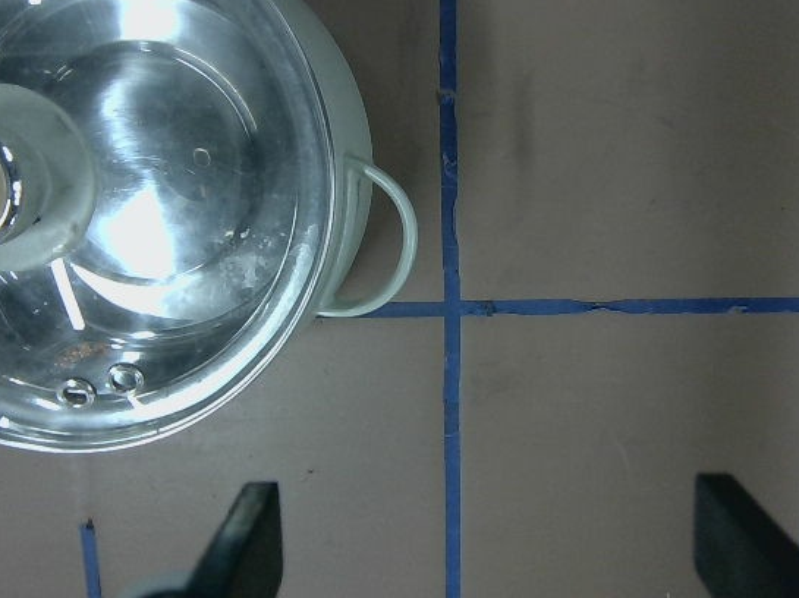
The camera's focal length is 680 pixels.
The gripper-frame move from the fingertips to the lid at (147, 173) is one hundred sixty millimetres left, seventy-six millimetres up and one hundred ninety-six millimetres forward.
